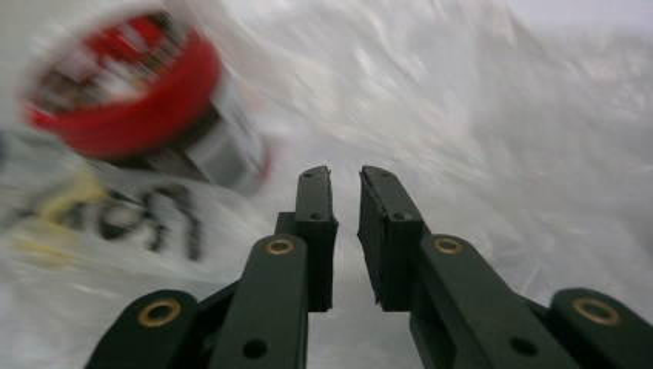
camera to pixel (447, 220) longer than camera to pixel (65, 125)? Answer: yes
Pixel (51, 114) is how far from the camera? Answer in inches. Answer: 4.2
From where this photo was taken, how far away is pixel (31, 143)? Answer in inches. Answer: 6.8
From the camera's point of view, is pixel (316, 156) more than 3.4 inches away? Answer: yes
